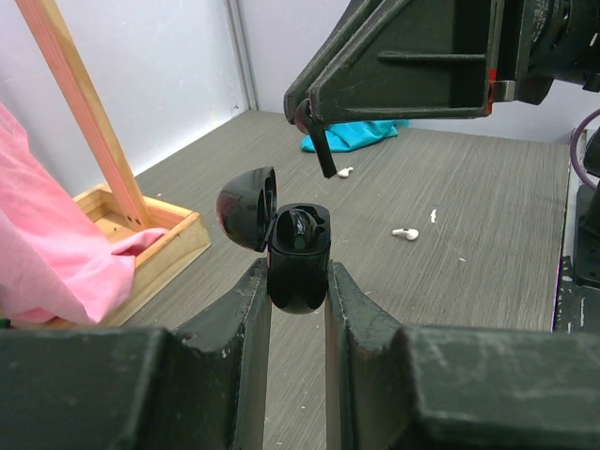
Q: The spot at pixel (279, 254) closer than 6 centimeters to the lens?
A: No.
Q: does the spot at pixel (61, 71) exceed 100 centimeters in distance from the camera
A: No.
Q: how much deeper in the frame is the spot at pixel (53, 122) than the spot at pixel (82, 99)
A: About 18.3 centimeters.
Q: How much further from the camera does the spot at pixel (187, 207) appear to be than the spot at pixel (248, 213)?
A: About 48.8 centimeters.
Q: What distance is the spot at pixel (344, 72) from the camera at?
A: About 13.6 centimeters.
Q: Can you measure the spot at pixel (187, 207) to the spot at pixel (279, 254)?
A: About 52.3 centimeters.
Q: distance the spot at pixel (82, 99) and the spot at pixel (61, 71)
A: About 3.4 centimeters.
